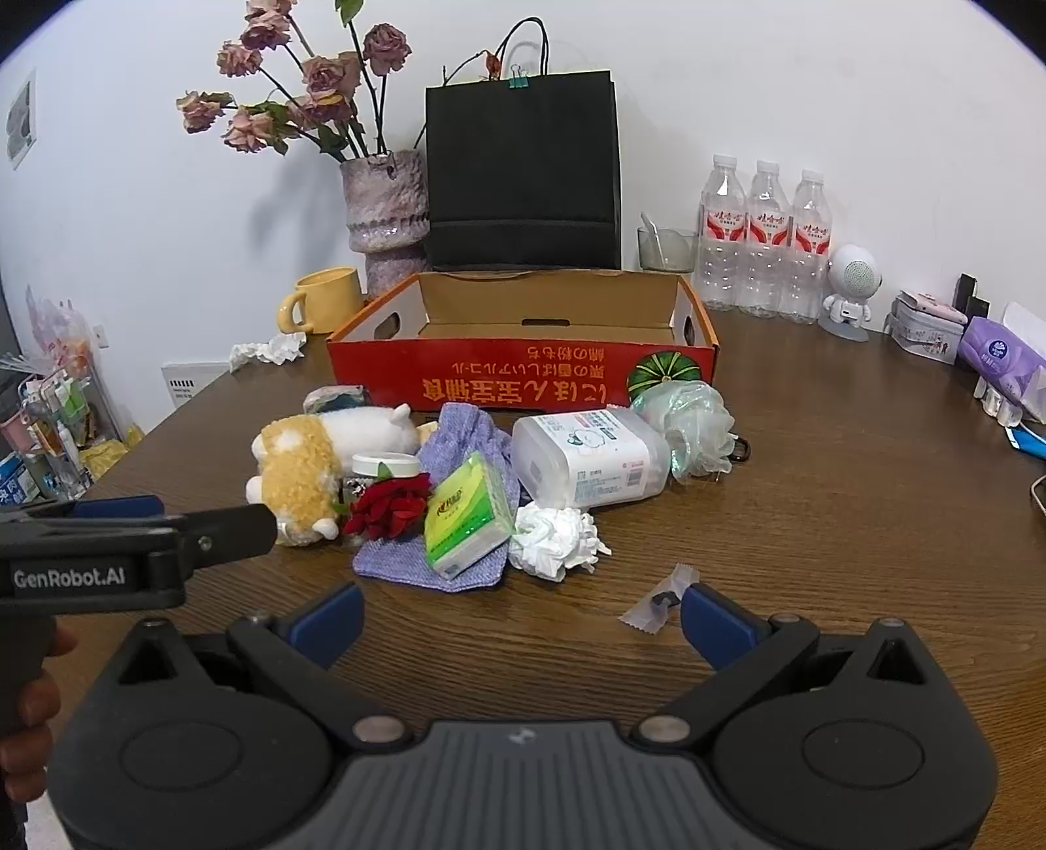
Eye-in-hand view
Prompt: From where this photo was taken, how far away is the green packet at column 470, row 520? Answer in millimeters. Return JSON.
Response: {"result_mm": 254}

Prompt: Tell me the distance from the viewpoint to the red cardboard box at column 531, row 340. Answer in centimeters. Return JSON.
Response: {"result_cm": 36.4}

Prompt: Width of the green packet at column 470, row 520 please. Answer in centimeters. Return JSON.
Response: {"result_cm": 5.4}

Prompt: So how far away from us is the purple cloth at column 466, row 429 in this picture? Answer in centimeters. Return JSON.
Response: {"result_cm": 33.3}

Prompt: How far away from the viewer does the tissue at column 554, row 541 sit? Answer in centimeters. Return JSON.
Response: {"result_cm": 25.2}

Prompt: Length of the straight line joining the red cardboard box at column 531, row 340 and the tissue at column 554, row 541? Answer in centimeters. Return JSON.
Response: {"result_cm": 17.7}

